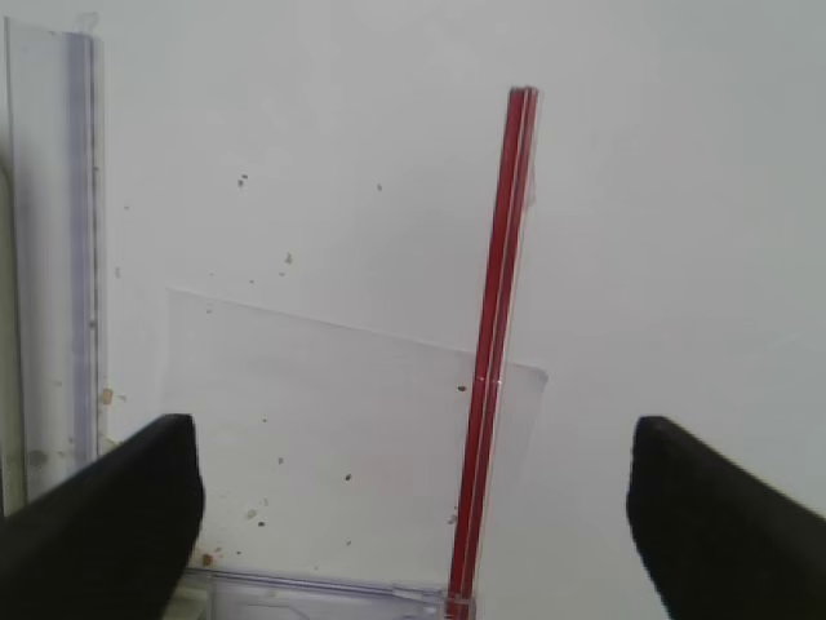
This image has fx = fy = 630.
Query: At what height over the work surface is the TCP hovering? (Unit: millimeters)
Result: 136 mm.
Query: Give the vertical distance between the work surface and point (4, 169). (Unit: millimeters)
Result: 0 mm.
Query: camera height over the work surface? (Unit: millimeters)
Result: 245 mm.
